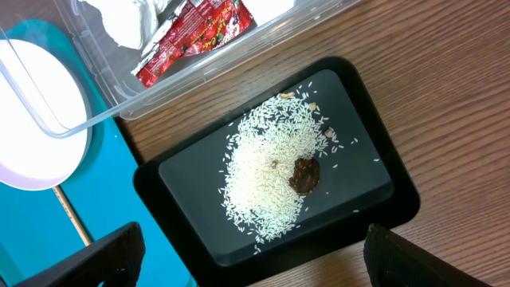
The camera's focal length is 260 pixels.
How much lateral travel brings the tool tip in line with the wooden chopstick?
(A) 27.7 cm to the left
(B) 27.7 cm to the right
A
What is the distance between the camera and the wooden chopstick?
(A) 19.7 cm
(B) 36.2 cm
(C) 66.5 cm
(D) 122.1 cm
B
